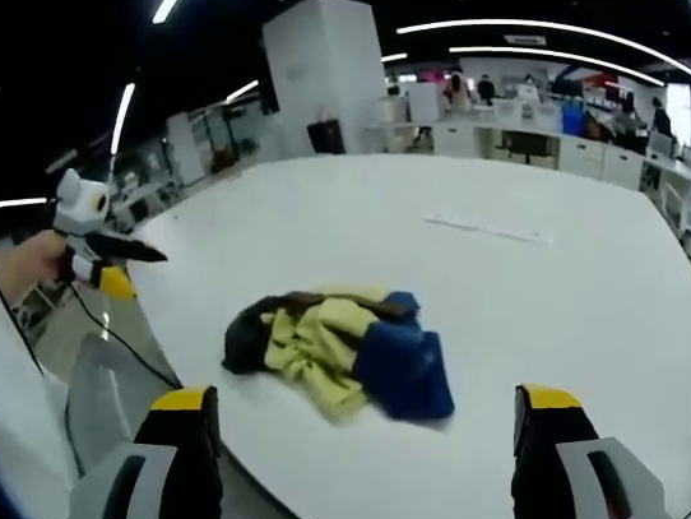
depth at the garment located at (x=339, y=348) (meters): 0.28
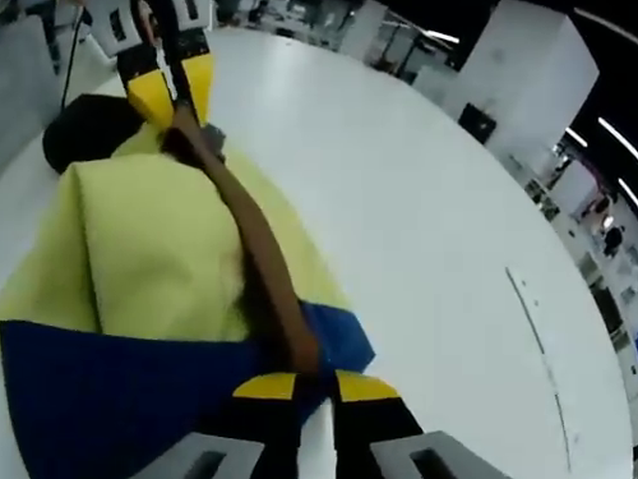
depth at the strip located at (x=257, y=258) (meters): 0.11
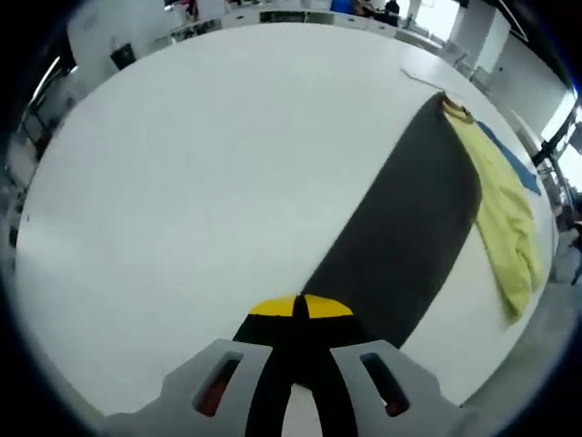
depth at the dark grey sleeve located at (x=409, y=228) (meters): 0.15
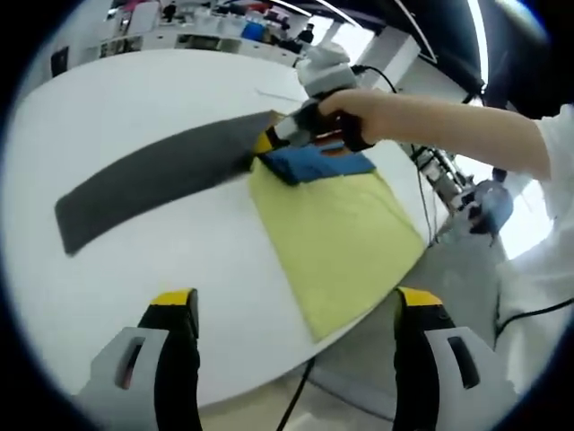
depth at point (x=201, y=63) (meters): 0.49
